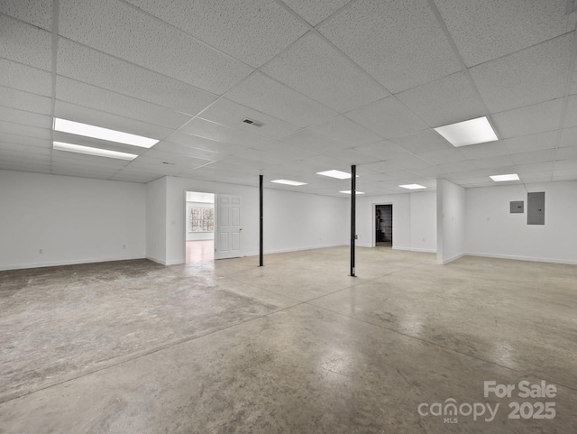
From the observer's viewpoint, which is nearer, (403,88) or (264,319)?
(403,88)

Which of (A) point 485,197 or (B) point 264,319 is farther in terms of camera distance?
(A) point 485,197

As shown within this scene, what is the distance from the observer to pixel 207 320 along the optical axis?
10.9 ft

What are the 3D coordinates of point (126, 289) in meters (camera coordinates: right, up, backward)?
(-3.06, -1.36, -4.83)

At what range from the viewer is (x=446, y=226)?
26.2 feet

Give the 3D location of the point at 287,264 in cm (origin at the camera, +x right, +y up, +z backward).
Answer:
(-4, -142, -762)

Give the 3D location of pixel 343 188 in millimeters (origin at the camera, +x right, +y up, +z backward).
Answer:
(2088, 1104, -9781)

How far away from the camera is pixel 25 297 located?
4.29 m

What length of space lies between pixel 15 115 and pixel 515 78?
17.6 ft

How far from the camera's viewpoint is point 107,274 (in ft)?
20.0

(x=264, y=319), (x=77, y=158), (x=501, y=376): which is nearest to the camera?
(x=501, y=376)

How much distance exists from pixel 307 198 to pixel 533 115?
29.1 ft

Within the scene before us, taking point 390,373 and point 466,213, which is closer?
point 390,373

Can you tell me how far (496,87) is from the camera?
7.94ft

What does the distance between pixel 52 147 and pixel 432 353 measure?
21.2 ft

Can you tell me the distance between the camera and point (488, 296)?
4.49 metres

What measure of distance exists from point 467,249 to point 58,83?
11.9 meters

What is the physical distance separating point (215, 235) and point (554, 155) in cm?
841

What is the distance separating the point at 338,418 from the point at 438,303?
316 cm

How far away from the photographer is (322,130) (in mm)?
3615

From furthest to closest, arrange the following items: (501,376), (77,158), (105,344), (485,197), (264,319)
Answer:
(485,197)
(77,158)
(264,319)
(105,344)
(501,376)

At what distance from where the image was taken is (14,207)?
6699 millimetres

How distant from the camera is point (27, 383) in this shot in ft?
6.81
